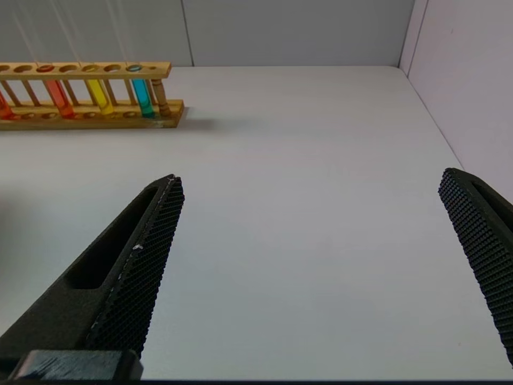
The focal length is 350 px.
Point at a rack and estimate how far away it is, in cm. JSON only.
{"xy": [58, 120], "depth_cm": 50.7}
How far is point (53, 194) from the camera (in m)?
0.379
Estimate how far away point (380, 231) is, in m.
0.371
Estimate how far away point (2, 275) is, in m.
0.274
